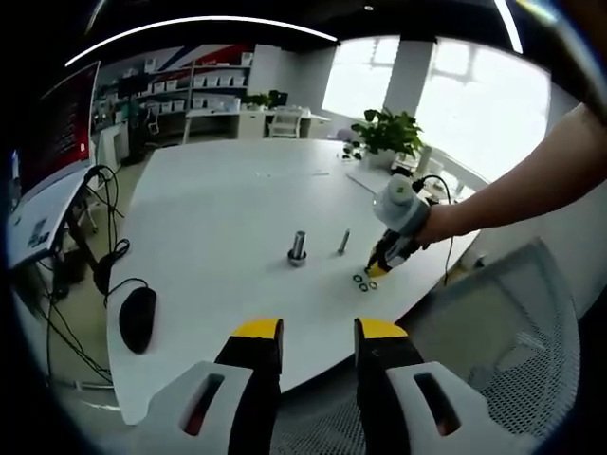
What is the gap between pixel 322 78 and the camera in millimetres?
3943

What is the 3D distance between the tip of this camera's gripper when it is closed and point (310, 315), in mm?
195

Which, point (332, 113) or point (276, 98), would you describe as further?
point (332, 113)

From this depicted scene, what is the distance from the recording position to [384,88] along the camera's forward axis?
2.87 m

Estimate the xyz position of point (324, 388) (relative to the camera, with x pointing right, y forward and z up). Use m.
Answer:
(0.012, 0.210, -0.211)

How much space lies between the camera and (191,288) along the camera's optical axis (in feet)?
0.93

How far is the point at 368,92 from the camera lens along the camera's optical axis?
10.421ft

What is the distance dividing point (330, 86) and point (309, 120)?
5.645 feet

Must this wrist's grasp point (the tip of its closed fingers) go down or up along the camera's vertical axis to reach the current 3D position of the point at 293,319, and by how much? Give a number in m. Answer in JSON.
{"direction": "down", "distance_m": 0.087}

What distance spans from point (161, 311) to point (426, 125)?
329.3cm

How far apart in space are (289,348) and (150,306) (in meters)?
0.23

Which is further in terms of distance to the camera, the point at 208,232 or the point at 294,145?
the point at 294,145

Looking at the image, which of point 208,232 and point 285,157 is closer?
point 208,232

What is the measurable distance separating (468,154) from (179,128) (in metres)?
6.28

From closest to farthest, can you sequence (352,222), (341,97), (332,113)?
(352,222), (341,97), (332,113)

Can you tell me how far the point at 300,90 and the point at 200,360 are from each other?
6052 mm

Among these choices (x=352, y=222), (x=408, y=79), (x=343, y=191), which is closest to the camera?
(x=352, y=222)

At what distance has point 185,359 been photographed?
19.0cm

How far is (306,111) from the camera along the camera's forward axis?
128.63 inches

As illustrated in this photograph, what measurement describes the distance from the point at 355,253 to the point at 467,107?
2.91 metres

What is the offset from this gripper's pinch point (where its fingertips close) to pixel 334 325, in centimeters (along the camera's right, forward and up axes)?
(3.2, 16.8, -9.9)

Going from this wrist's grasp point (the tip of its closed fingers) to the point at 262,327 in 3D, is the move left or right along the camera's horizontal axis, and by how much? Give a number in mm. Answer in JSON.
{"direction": "left", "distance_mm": 26}

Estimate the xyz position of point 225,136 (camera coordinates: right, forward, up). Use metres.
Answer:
(-2.099, 3.962, 2.178)

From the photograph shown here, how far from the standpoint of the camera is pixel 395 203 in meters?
0.26

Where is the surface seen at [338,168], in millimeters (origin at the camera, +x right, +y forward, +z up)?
(101, 881, 285)

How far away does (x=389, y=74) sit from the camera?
8.743 feet

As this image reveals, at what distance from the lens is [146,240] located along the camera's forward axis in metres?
0.33
